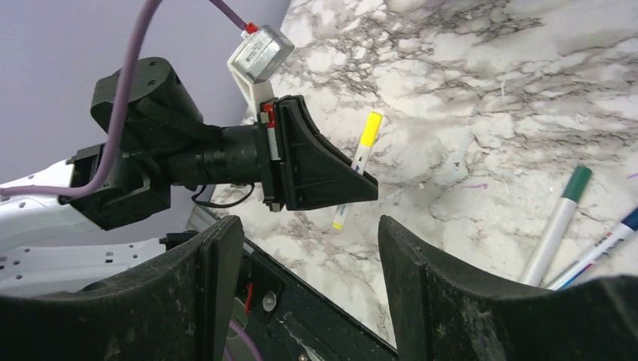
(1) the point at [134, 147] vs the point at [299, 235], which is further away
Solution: The point at [299, 235]
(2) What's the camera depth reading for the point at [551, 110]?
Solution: 12.2 inches
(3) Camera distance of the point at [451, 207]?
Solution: 13.8 inches
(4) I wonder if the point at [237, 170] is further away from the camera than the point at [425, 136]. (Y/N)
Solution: N
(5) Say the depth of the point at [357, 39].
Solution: 21.3 inches
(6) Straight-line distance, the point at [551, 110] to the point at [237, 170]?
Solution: 11.9 inches
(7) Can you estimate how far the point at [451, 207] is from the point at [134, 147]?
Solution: 12.3 inches
